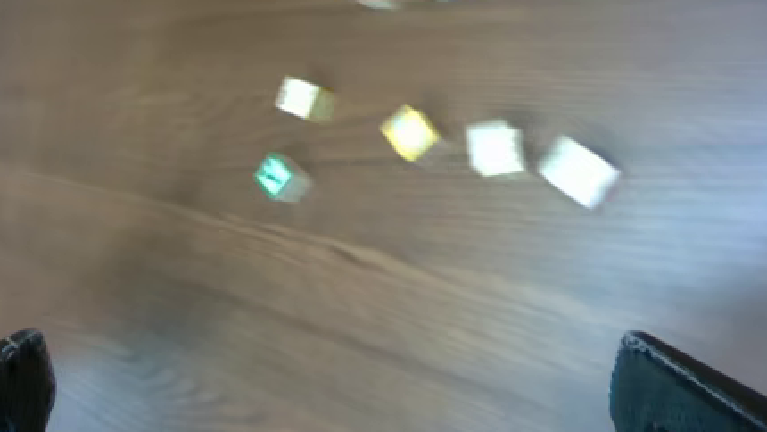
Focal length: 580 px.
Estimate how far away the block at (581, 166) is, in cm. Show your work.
Real size ≈ 3.1 cm
Opposite edges: (563, 192), (592, 152)
Apparent size = √((592 - 563)² + (192 - 152)²) = 49 px
Distance = focal length × real size / apparent size = 580 × 3.1 / 49 = 36.7 cm
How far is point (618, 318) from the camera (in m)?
0.364
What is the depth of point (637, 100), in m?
0.377
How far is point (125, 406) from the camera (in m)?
0.607
